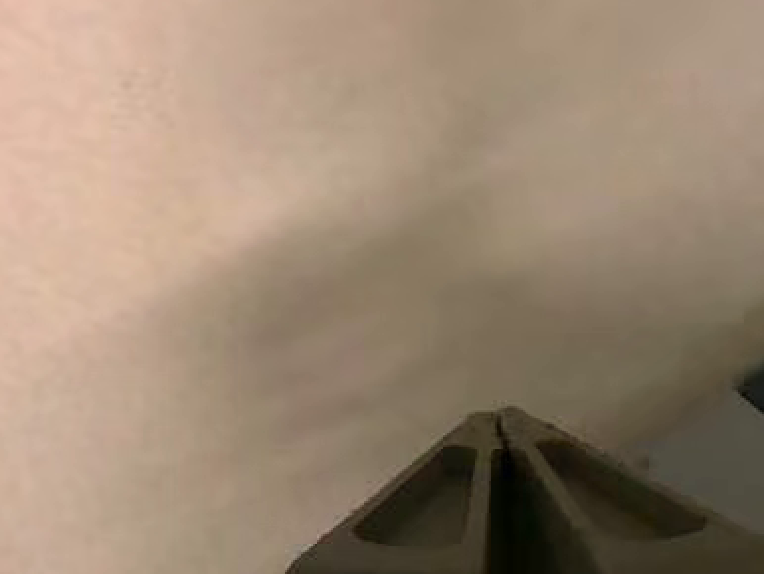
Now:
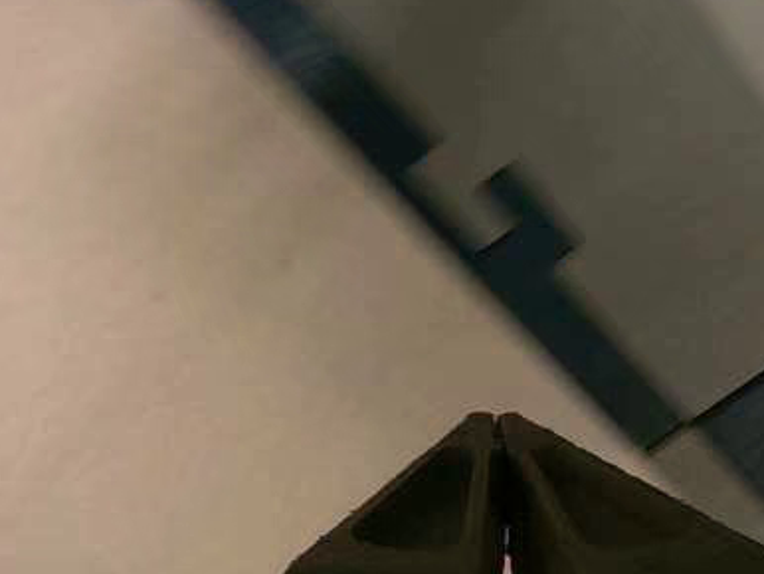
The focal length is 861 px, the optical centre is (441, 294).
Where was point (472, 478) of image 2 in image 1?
on the gripper
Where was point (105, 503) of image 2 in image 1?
out of view
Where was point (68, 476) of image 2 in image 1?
out of view
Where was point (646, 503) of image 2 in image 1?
on the gripper
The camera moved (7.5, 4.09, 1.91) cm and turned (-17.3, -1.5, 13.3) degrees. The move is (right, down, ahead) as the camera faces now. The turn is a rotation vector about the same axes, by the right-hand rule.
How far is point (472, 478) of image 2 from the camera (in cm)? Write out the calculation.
Match in image 1: it moves with the camera, so can't triangulate
Estimated depth ≈ 11.0 cm
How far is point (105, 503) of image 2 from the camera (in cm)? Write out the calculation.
Match in image 1: out of view, so can't triangulate
Estimated depth ≈ 25.0 cm
